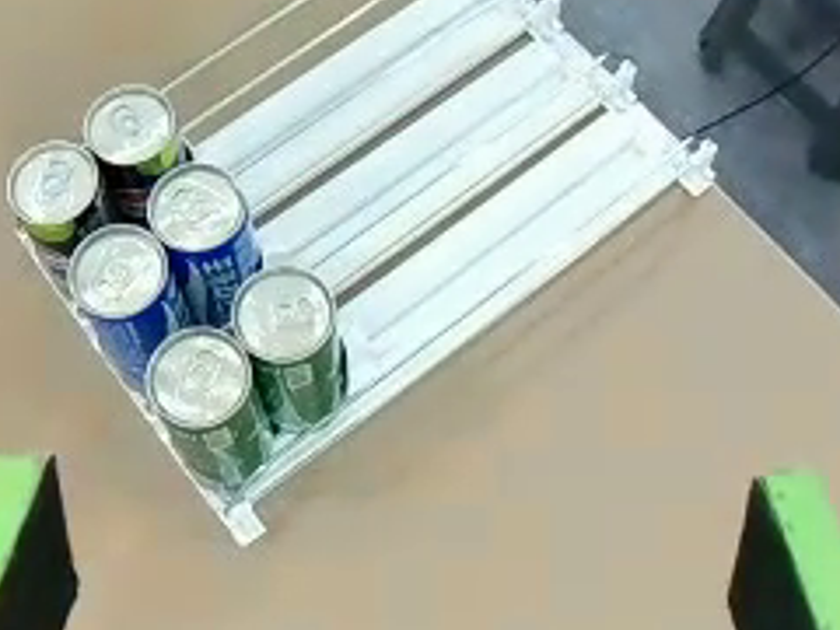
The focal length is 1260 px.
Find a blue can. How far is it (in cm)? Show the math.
Pixel: (120, 271)
Opposite edges: (96, 232), (156, 343)
Size in the image = √((156 − 96)² + (343 − 232)²) = 126 px
Actual size ≈ 6.5 cm
Distance from the camera = focal length × actual size ÷ size in the image = 1260 × 6.5 ÷ 126 = 65.0 cm
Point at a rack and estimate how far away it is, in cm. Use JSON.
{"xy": [432, 155], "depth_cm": 81.7}
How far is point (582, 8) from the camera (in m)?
1.957
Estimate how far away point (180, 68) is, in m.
0.859
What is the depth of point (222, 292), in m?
0.675
